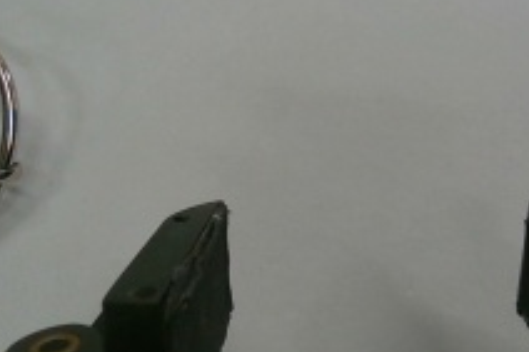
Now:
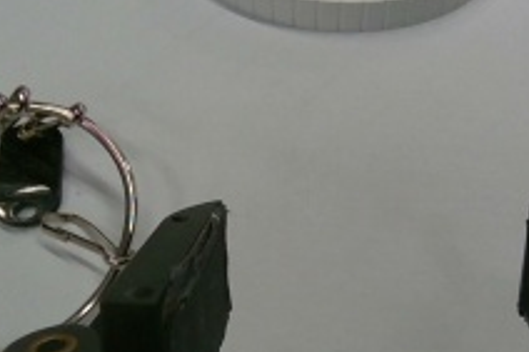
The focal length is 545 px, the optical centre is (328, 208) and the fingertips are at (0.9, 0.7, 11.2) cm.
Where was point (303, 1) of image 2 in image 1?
out of view
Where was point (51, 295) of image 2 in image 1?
out of view
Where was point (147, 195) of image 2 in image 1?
[38, 104]
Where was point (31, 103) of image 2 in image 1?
out of view
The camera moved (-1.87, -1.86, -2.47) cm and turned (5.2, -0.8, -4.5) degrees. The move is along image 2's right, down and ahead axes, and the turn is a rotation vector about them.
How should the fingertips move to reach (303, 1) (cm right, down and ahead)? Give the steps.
In image 1: out of view, so can't triangulate
Depth by eye ≈ 23.9 cm
Right of the camera = (x − centre x) × depth ÷ focal length = (303 − 328) × 23.9 ÷ 545 = -1.1 cm
Down from the camera = (y − centre y) × depth ÷ focal length = (1 − 208) × 23.9 ÷ 545 = -9.1 cm
From the fingertips = (right, down, depth) − fingertips = (-1.1, -9.1, 23.9) − (0.9, 0.7, 11.2) = (-2.0, -9.8, 12.7) cm
Between the fingers? no
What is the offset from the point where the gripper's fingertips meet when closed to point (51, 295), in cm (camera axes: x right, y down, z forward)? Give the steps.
In image 1: out of view, so can't triangulate
Depth by eye ≈ 17.0 cm
Right of the camera = (x − centre x) × depth ÷ focal length = (51 − 328) × 17.0 ÷ 545 = -8.6 cm
Down from the camera = (y − centre y) × depth ÷ focal length = (295 − 208) × 17.0 ÷ 545 = 2.7 cm
From the fingertips = (right, down, depth) − fingertips = (-8.6, 2.7, 17.0) − (0.9, 0.7, 11.2) = (-9.5, 2.0, 5.8) cm
Between the fingers? no
